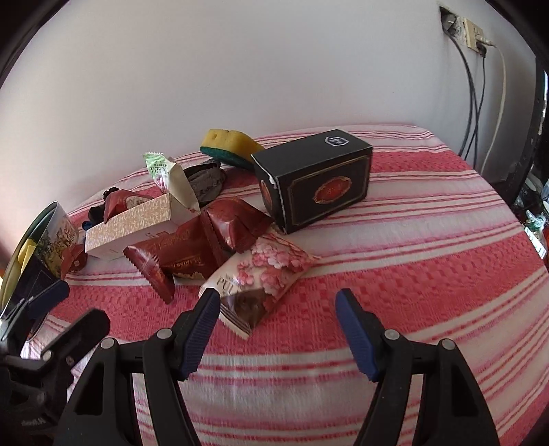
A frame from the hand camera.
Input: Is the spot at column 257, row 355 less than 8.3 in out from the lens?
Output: Yes.
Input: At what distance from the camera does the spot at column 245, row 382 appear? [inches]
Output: 4
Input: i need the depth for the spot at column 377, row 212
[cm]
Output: 17
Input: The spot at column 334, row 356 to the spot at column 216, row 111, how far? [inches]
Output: 13
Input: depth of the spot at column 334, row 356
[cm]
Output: 11
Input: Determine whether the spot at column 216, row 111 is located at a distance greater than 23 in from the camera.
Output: No.
